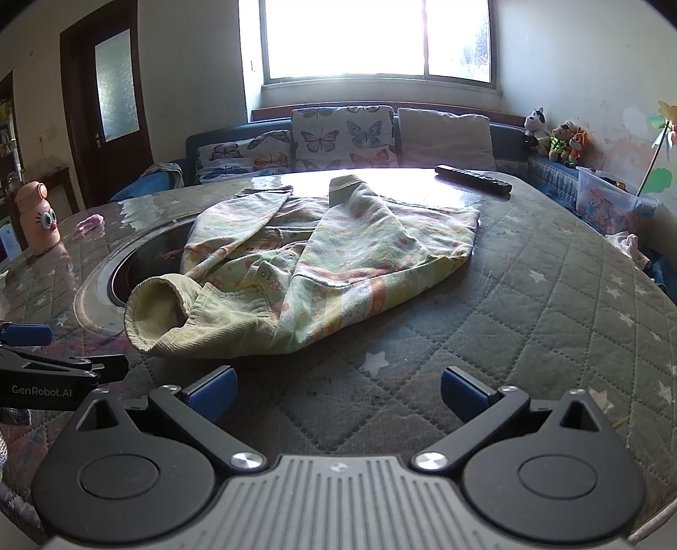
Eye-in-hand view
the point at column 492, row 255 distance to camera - 31.5 centimeters
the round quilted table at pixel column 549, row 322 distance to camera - 22.2 centimeters
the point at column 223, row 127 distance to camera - 180.6 centimeters
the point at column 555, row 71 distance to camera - 132.3 centimeters
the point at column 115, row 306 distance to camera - 27.8 centimeters
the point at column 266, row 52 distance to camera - 204.5 centimeters
